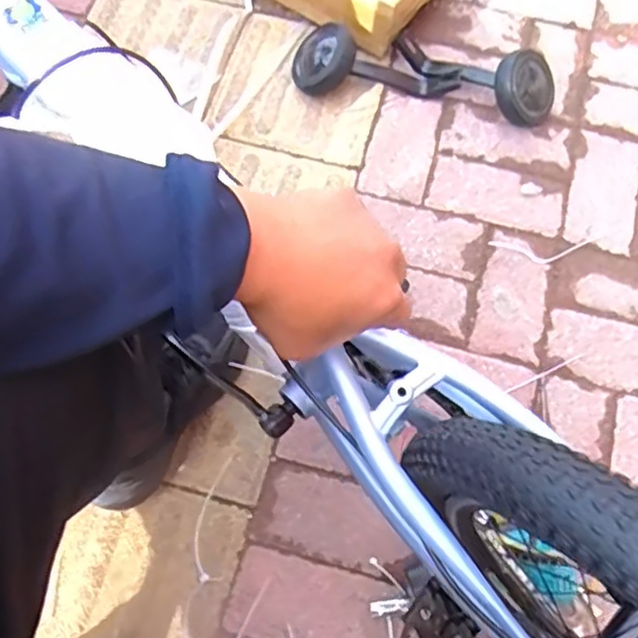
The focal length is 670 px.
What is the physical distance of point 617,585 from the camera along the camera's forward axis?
334mm

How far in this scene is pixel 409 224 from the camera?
95.9 centimetres

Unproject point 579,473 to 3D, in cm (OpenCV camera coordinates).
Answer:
(14.6, 8.6, 37.2)

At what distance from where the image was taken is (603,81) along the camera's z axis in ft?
3.514

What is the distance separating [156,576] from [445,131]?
747 mm

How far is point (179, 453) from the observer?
0.812 m

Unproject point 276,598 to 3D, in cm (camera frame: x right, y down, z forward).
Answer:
(-4.9, 31.7, 75.4)

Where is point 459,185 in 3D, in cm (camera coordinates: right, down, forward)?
(21.0, -19.8, 99.2)

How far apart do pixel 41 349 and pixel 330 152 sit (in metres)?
0.760

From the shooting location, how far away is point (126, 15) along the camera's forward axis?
3.802 feet

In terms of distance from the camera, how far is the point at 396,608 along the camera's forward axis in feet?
2.428

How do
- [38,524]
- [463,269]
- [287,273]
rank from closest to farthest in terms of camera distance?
[287,273] → [38,524] → [463,269]

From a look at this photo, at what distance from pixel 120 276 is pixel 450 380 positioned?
0.264 meters

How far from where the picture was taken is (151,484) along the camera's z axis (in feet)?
2.520

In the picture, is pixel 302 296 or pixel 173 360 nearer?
pixel 302 296

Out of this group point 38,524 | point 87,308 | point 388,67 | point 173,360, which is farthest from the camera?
point 388,67

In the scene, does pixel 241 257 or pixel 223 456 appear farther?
pixel 223 456

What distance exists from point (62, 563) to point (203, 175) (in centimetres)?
61.9

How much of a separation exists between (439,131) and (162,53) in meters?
0.447

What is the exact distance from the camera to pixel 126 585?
0.754 m

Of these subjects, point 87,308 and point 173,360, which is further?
point 173,360

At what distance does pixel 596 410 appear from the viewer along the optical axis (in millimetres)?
851

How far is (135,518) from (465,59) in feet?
2.811
